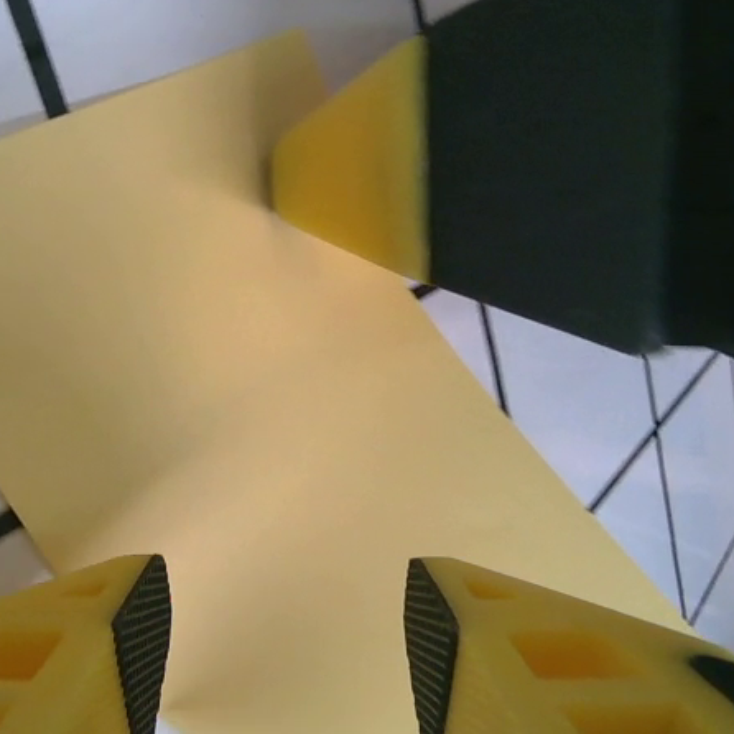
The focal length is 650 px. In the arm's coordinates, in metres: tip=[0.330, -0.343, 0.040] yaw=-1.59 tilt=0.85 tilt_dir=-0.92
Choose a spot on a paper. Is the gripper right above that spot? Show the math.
Paper: at (180, 379)
Going straight down, the gripper lands at: (177, 544)
Error right in the image: about -0.001 m
Error up in the image: about 0.030 m
Image right, in the arm's axes = (cos(yaw), sin(yaw)) = (cos(-1.59), sin(-1.59)) = (-0.019, -1.000)
Image up, in the arm's axes = (-sin(yaw), cos(yaw)) = (1.000, -0.019)
Move = error right * image right + error up * image up = -0.001 * (-0.019, -1.000) + 0.030 * (1.000, -0.019) = (0.030, 0.000) m
Goal = tip + move = (0.330, -0.343) + (0.030, 0.000) = (0.360, -0.343) m
Length of the move = sqrt(0.030^2 + 0.000^2) = 0.030 m
Lined up (within 0.02 m)? 0.030 >= 0.02, so no
